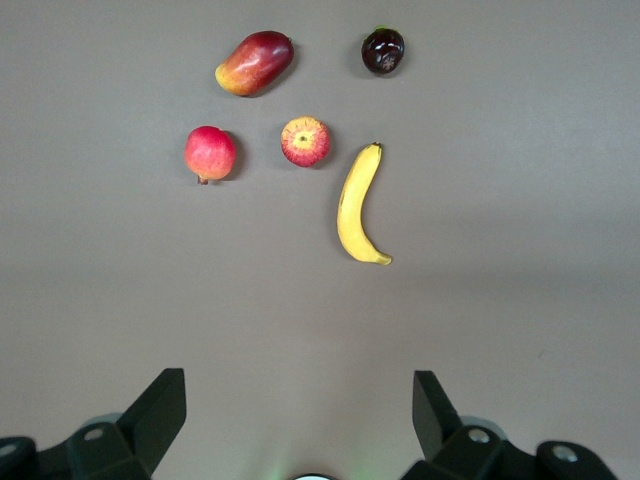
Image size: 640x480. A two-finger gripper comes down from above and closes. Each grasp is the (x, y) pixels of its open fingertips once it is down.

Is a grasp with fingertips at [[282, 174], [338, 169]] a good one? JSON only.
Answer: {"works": false, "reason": "slips"}

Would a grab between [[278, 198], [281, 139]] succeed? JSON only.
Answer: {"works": false, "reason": "finger_hits_object"}

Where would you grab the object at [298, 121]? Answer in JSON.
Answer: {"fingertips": [[292, 169], [323, 116]]}

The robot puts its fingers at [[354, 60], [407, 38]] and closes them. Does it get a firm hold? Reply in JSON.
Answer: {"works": true}

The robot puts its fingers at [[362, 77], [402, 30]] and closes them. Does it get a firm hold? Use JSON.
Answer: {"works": true}

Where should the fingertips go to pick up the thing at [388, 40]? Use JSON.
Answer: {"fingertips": [[355, 47], [408, 61]]}

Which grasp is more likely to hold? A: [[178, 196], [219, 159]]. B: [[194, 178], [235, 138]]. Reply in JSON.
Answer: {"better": "B", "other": "finger_hits_object"}

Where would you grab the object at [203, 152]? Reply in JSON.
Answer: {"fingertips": [[210, 184], [214, 124]]}

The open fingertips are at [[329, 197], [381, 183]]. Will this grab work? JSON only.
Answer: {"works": true}

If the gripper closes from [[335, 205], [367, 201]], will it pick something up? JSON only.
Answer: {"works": true}

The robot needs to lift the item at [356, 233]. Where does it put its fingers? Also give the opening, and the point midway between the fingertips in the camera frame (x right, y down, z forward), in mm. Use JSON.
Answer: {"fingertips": [[331, 211], [368, 206]], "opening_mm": 60, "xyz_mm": [43, -57, 622]}

